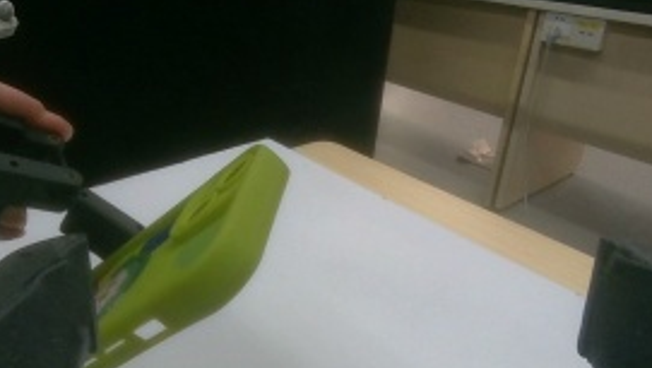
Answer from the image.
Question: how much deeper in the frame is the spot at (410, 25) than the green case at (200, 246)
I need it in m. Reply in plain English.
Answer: Depth-wise, the spot at (410, 25) exceeds the green case at (200, 246) by 1.81 m.

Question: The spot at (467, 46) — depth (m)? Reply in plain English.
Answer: The spot at (467, 46) is at a depth of 1.80 m.

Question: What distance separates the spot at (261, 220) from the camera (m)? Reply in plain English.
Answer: Along the camera's viewing axis, the spot at (261, 220) is 0.14 m out.

